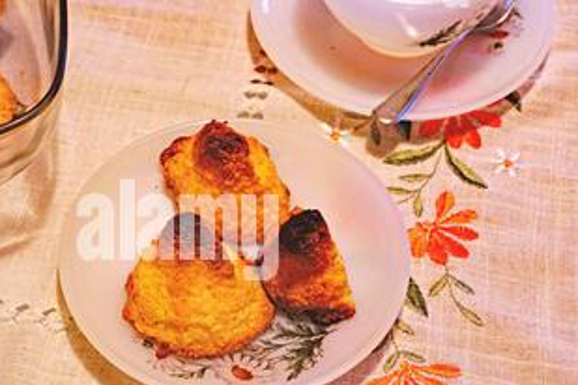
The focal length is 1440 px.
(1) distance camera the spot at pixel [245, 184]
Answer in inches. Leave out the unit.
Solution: 23.9
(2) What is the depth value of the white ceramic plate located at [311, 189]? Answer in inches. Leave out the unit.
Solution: 25.0
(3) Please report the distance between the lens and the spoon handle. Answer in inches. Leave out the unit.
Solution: 26.0
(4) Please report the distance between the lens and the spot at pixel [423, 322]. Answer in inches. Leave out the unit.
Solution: 23.7
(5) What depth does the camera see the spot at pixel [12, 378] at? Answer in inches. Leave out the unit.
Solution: 23.3
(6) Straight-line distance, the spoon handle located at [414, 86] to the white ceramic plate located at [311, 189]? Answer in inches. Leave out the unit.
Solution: 2.9
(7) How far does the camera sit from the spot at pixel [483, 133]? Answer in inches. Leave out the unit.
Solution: 26.2
